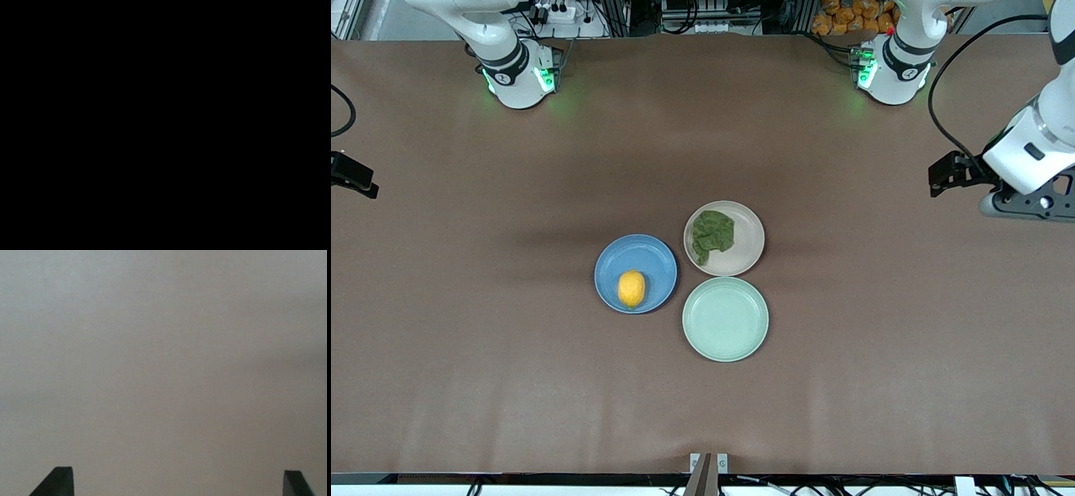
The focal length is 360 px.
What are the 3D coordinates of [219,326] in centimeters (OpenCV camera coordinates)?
(8.9, -7.3, 54.7)

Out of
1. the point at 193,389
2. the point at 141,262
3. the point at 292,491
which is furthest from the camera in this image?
the point at 193,389

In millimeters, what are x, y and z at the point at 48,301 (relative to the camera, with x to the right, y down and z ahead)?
(-174, -110, 559)

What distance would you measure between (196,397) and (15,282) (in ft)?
1.083

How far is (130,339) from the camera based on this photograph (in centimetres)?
56.5

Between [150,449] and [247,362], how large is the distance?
21.7cm

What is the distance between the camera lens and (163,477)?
623mm

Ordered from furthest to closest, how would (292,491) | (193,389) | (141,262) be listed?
(193,389) > (141,262) > (292,491)

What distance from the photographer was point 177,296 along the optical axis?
21.29 inches

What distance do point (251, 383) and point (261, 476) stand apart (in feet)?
0.551

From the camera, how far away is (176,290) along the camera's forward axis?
538mm

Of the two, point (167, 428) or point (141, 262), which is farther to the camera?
point (167, 428)

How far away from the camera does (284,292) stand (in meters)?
0.526

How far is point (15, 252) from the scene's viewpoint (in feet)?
1.786

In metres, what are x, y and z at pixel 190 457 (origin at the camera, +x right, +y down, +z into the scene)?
(0.047, 0.142, 0.610)

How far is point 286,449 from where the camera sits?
1.942ft

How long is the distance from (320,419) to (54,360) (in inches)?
17.45

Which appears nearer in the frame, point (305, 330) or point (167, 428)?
point (305, 330)

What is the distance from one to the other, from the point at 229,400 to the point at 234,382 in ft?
0.106

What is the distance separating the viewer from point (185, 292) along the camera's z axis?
538 millimetres

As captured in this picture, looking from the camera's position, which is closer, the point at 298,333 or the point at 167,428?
the point at 298,333

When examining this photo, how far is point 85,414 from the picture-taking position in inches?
23.77

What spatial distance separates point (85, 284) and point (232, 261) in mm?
225
